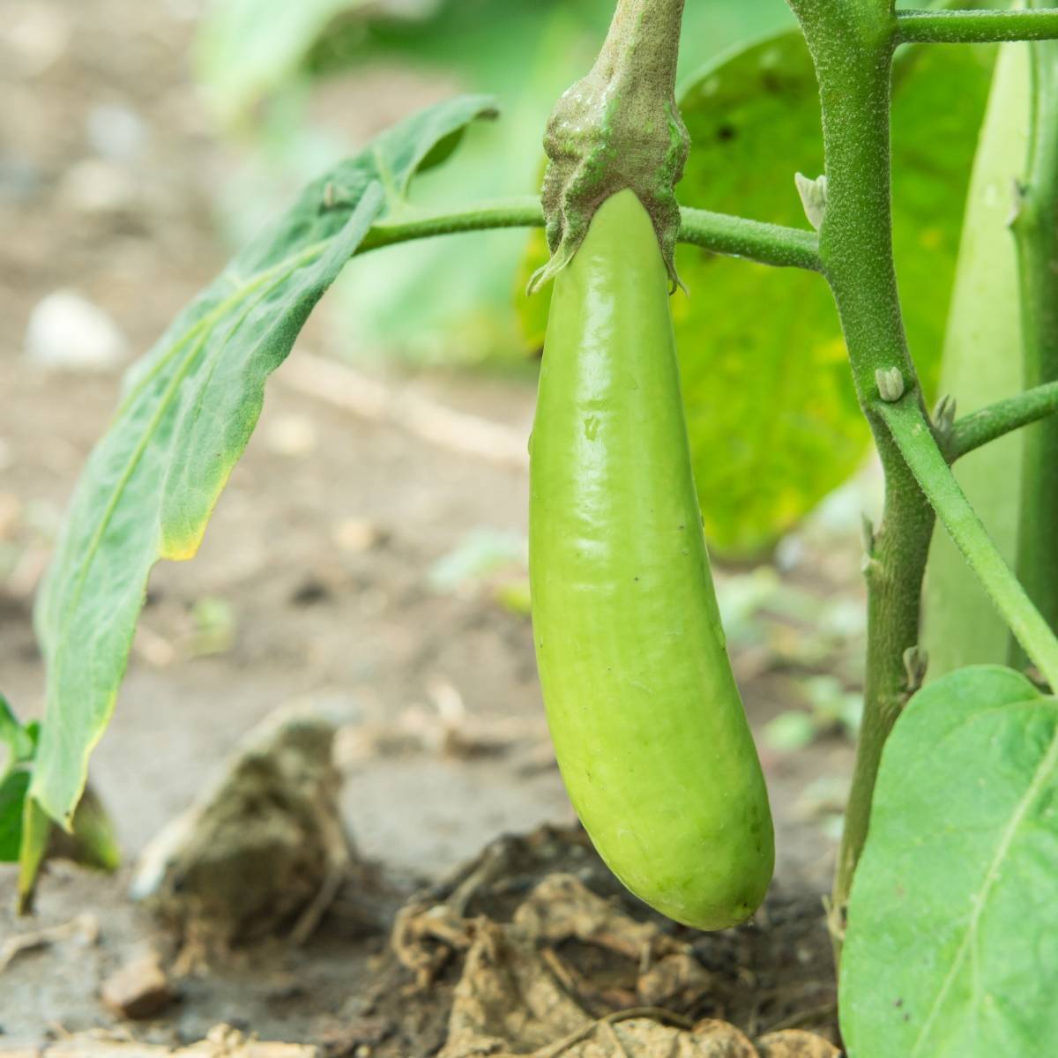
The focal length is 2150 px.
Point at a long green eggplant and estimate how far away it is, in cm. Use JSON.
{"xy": [635, 598], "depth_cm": 41.4}
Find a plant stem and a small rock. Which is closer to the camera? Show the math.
Plant stem: at (689, 231), depth ≈ 45.5 cm
Small rock: at (254, 841), depth ≈ 62.8 cm
Depths: 45.5 < 62.8
Answer: plant stem
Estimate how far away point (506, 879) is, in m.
0.588
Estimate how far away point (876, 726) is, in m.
0.479
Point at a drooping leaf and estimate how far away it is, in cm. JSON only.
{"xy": [194, 435], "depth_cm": 46.8}
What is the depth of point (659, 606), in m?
0.415
